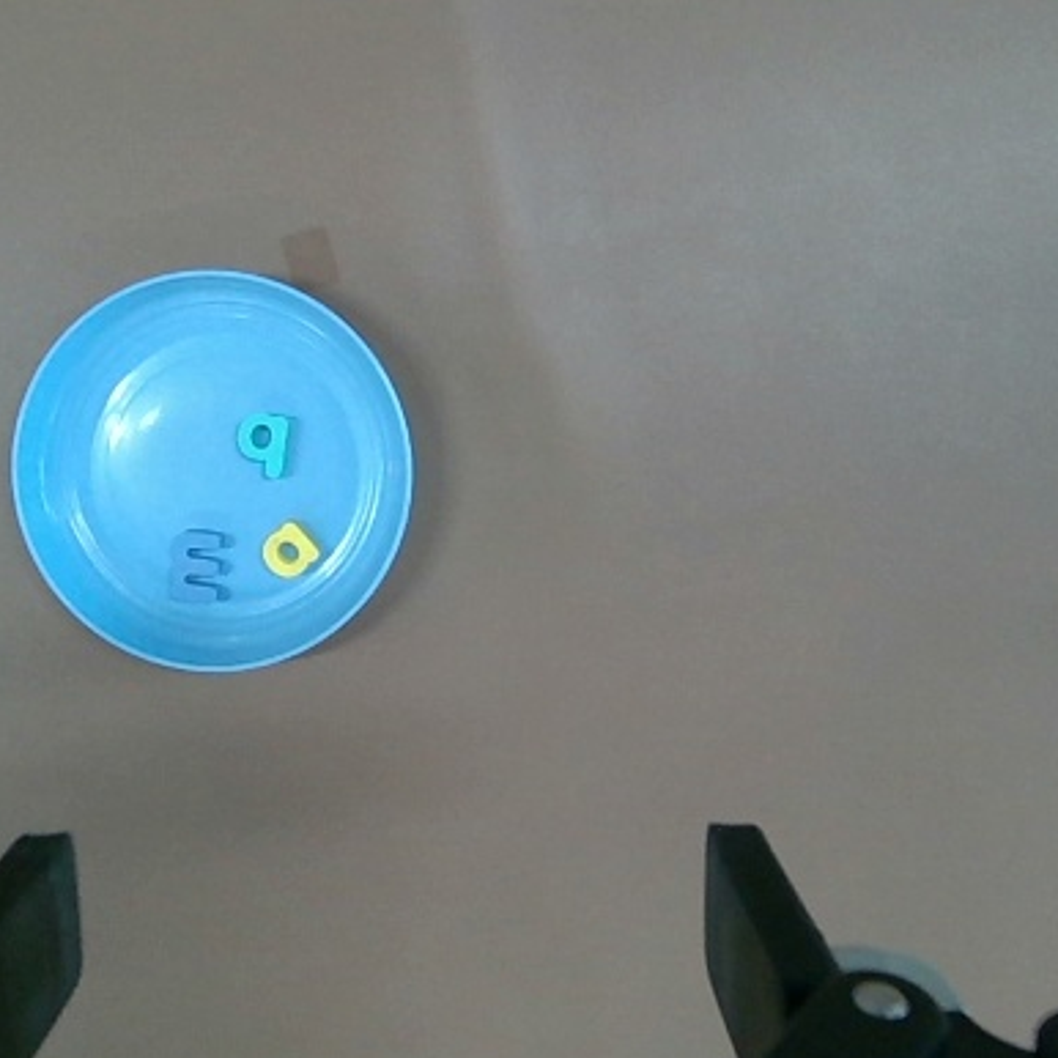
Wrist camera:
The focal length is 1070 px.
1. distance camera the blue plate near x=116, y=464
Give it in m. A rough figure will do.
0.54 metres
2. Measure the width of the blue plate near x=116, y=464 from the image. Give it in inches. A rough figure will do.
8 inches
